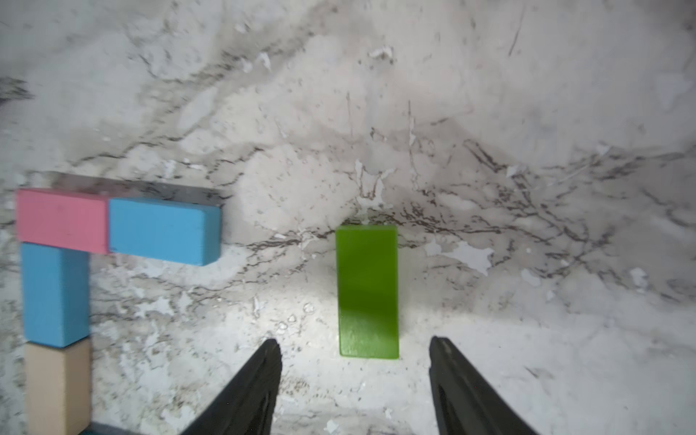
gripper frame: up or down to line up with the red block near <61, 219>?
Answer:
up
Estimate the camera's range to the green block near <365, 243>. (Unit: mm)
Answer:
115
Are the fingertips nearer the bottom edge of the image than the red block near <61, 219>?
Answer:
yes
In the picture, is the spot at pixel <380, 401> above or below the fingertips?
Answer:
below
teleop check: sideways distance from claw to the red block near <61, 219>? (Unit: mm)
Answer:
161 left
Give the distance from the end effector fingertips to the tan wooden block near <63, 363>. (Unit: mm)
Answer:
181
